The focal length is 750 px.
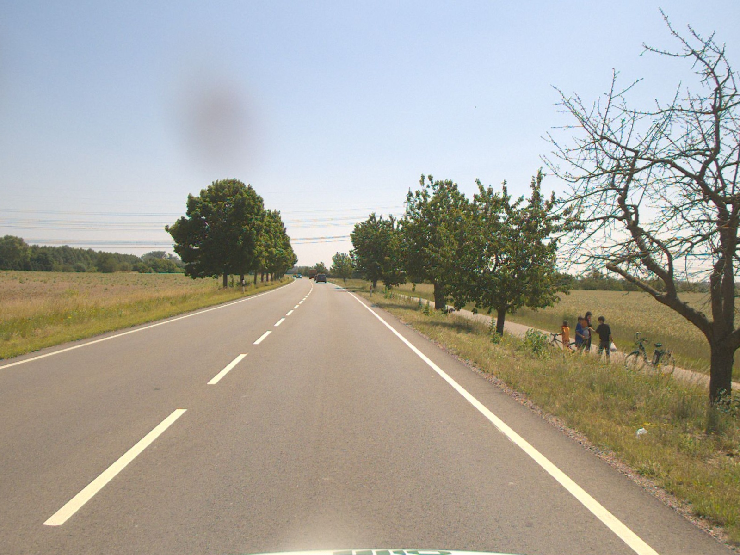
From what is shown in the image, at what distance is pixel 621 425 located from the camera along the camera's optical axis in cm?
819

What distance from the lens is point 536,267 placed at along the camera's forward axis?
24799 millimetres

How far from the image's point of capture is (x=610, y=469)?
20.4 feet

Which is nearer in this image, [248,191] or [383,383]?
[383,383]

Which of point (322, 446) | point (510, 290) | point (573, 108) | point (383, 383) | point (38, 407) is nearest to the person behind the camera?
point (322, 446)

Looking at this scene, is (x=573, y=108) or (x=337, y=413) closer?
(x=337, y=413)

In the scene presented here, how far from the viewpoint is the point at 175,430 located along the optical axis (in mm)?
7259

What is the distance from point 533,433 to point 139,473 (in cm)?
382

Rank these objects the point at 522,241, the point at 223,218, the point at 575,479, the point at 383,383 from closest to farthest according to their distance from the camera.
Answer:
the point at 575,479 → the point at 383,383 → the point at 522,241 → the point at 223,218

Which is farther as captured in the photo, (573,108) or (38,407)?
(573,108)

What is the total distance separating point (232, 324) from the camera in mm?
22541

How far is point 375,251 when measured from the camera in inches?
2923

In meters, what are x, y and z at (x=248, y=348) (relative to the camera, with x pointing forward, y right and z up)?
(15.40, -2.51, -1.39)

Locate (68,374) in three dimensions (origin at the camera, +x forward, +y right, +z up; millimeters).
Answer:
(11041, -4494, -1379)

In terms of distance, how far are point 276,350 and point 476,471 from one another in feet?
31.1

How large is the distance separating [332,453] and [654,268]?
7.11 meters

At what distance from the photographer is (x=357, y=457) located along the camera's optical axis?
6.50 metres

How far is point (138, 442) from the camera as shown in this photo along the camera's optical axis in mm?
6680

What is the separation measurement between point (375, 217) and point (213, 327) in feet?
183

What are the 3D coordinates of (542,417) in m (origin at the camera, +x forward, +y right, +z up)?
(8.34, 1.91, -1.48)

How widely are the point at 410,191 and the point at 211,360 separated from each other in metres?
28.4

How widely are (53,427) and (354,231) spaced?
69.2 metres

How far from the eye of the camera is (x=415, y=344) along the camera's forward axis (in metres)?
16.7
